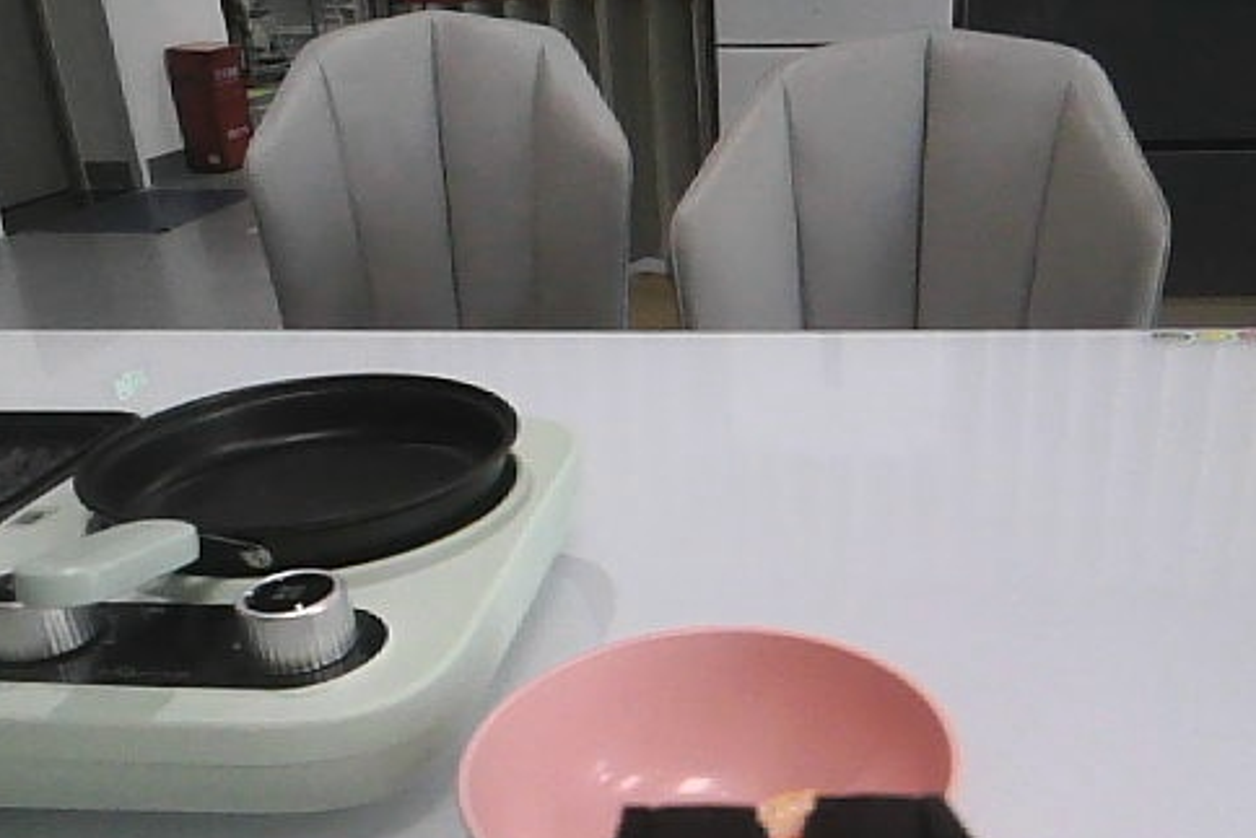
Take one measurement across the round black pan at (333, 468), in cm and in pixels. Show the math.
True size ≈ 15.4 cm
Edge pixels: (80, 496), (508, 453)
Size in the image = √((508 - 80)² + (496 - 453)²) = 430 px
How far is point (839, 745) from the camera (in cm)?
38.4
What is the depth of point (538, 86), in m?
1.698
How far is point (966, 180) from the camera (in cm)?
128.8
